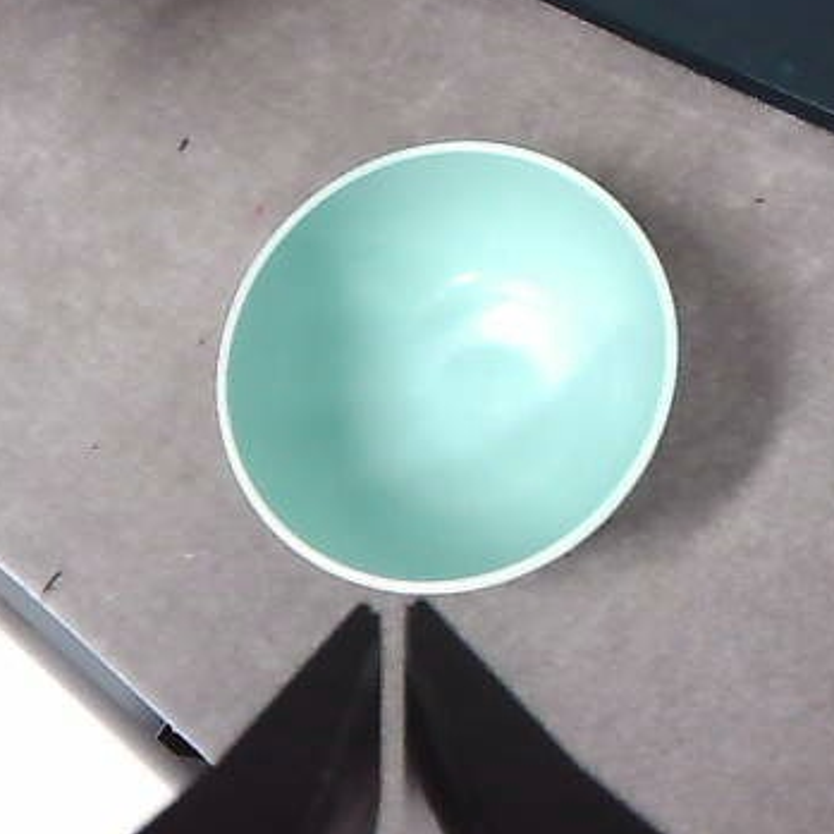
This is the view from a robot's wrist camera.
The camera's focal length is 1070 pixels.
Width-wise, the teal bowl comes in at 0.123 meters.
